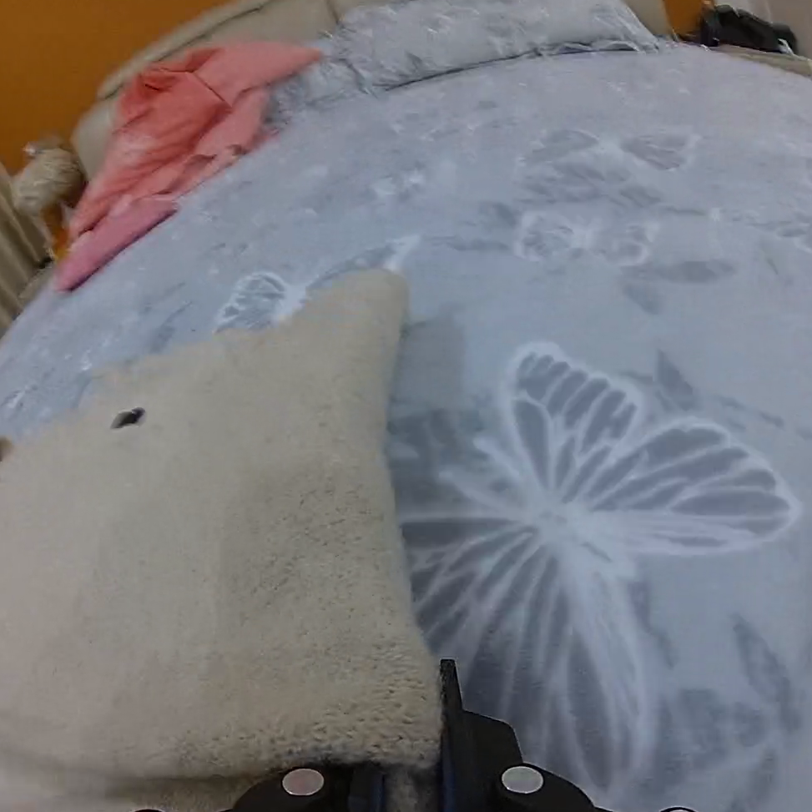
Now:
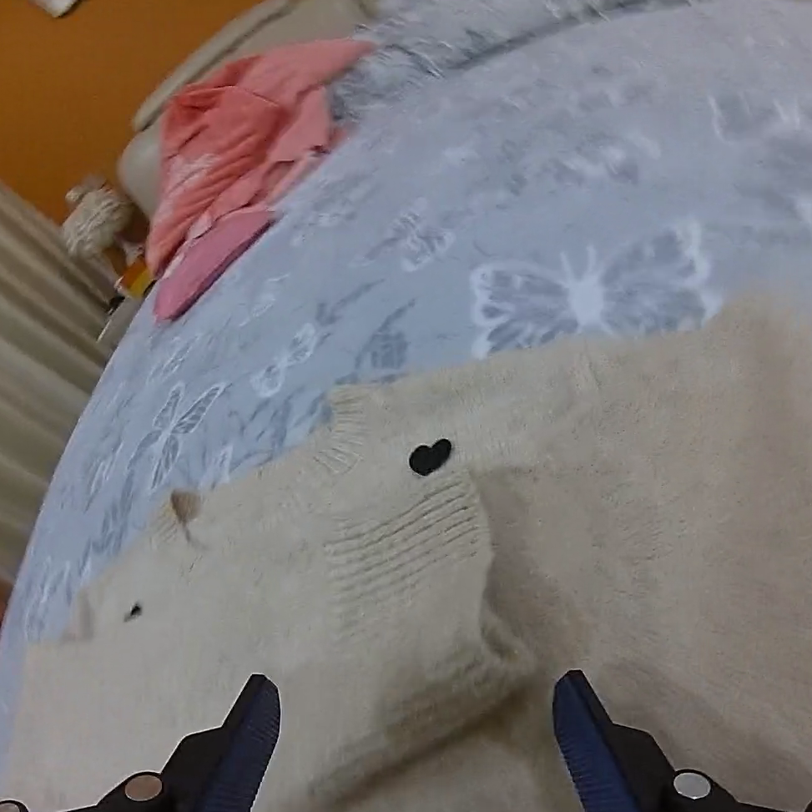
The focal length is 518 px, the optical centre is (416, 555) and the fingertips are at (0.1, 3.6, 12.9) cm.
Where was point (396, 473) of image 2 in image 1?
[104, 431]
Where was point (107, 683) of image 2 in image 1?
out of view
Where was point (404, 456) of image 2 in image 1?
[113, 418]
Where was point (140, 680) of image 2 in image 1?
out of view
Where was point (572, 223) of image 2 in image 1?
[330, 239]
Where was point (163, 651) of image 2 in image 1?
out of view
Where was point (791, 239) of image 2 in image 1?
[488, 245]
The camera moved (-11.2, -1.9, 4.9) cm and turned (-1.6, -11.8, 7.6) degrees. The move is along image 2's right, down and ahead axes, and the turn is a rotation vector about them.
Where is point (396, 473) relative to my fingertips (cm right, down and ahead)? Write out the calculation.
Same point in image 1: (104, 431)
Lens distortion: too large to triangulate
Depth by eye ~ 21.6 cm
Right of the camera = (x - centre x) * depth / focal length = (396 - 416) * 21.6 / 518 = -0.8 cm
Down from the camera = (y - centre y) * depth / focal length = (473 - 555) * 21.6 / 518 = -3.4 cm
From the fingertips = (right, down, depth) - fingertips = (-0.8, -3.4, 21.6) - (0.1, 3.6, 12.9) = (-0.9, -7.0, 8.7) cm
Between the fingers? no
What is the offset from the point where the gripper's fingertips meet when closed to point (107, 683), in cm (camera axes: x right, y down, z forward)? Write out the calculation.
Same point in image 1: out of view, so can't triangulate
Depth by eye ~ 27.7 cm
Right of the camera ~ -19.5 cm
Down from the camera ~ 8.1 cm
From the fingertips = (right, down, depth) - fingertips = (-19.5, 8.1, 27.7) - (0.1, 3.6, 12.9) = (-19.6, 4.5, 14.8) cm
Between the fingers? no
